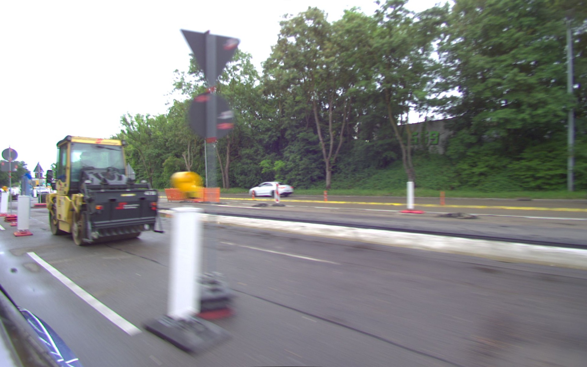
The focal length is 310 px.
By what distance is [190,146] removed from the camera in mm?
45962

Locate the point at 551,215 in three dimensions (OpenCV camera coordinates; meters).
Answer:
(9.12, 1.11, 10.61)

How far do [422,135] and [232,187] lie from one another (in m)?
24.6

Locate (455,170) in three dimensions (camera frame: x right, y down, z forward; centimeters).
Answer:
(1206, -88, 2215)

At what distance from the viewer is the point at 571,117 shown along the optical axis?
19.5 m

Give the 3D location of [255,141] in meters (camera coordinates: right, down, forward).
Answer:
(-4.15, -4.93, 37.76)

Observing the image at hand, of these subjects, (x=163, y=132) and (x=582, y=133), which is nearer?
(x=582, y=133)

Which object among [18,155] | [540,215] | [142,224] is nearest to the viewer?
[142,224]

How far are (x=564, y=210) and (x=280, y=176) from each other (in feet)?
80.1

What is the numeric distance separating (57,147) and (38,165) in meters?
18.7

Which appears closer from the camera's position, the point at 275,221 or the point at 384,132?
the point at 275,221

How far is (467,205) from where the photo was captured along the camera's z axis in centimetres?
1529

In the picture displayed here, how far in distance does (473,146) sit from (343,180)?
36.2 feet

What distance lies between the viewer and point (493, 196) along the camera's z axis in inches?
750

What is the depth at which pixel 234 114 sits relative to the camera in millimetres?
3945

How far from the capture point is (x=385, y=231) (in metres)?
8.74

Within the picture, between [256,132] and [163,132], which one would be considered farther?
[163,132]

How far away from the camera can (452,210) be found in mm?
13263

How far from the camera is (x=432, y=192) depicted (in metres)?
21.8

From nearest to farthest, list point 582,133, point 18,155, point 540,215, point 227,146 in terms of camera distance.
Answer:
point 540,215, point 18,155, point 582,133, point 227,146

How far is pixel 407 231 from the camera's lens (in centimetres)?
845

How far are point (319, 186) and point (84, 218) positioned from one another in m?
25.1

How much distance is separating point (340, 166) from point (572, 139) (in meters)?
17.8
